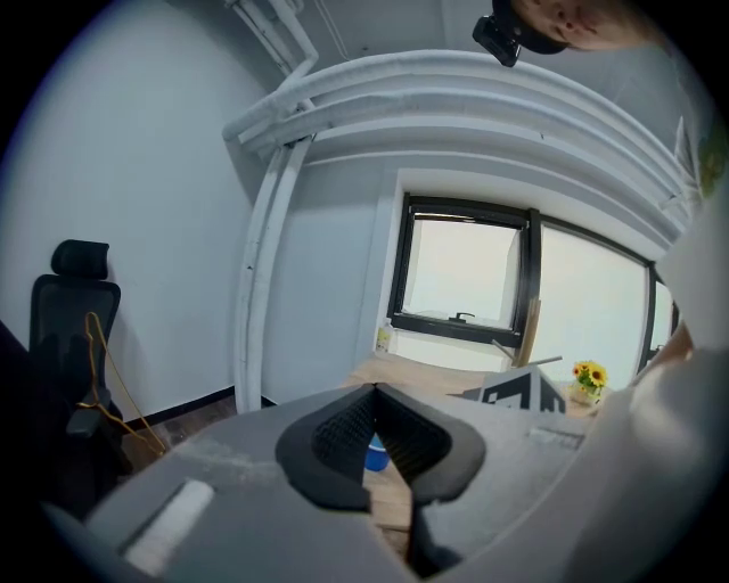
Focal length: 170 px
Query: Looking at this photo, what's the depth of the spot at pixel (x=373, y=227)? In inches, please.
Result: The depth is 35.3 inches.
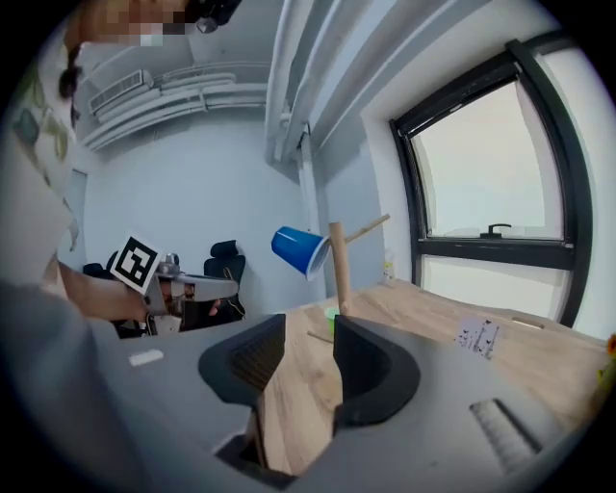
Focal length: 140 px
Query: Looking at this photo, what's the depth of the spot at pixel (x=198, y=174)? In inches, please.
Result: The depth is 53.4 inches.
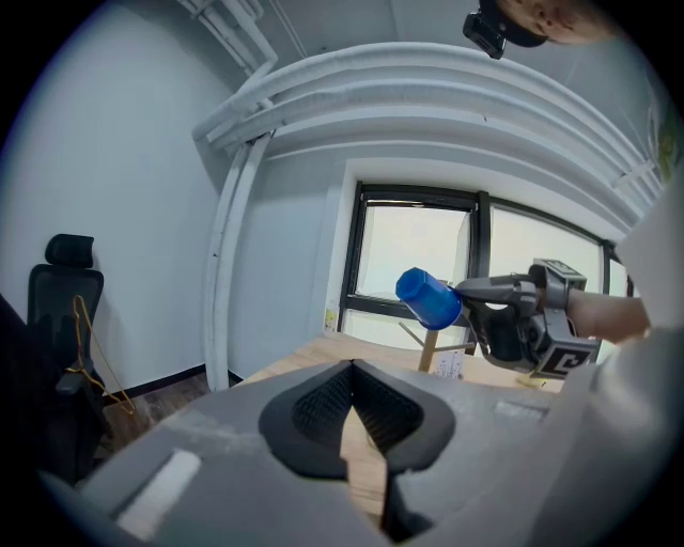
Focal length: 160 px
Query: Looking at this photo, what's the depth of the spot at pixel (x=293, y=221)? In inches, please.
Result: The depth is 38.0 inches.
